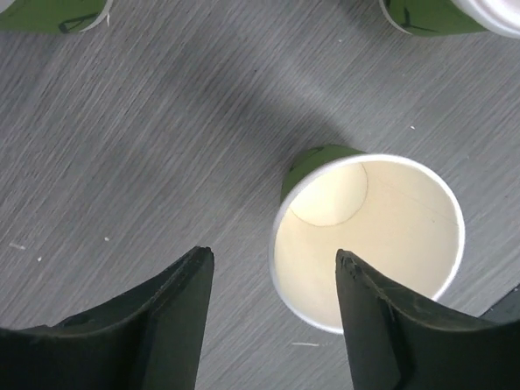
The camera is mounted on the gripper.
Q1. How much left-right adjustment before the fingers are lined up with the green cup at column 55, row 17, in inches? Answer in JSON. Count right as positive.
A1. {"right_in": -4.0}

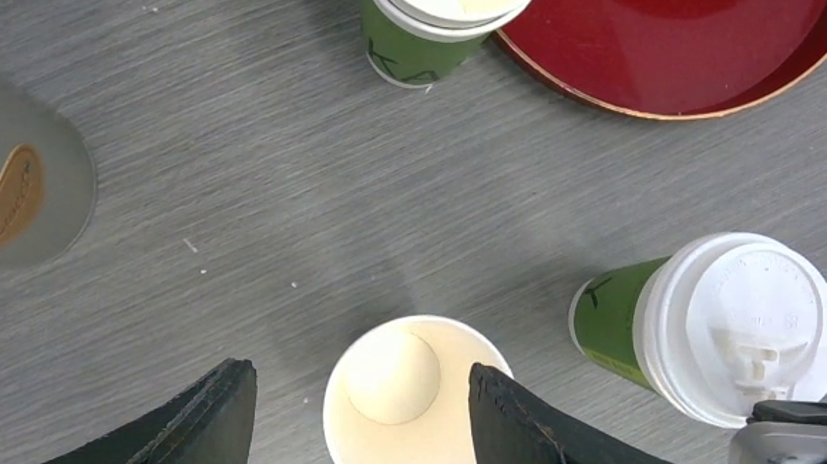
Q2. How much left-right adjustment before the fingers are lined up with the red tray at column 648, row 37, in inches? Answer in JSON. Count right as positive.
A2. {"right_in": 7.3}

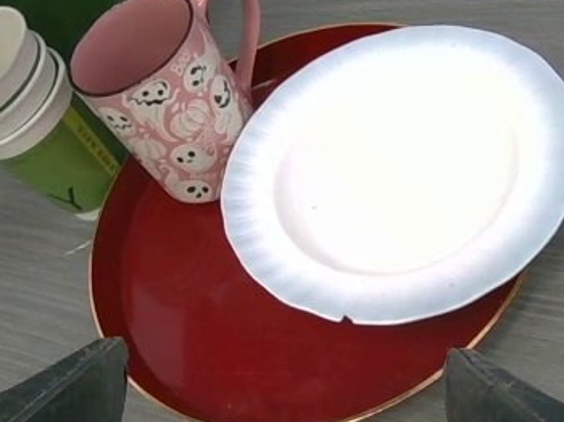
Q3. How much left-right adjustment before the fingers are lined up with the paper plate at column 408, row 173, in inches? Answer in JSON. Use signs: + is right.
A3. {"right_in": 2.8}

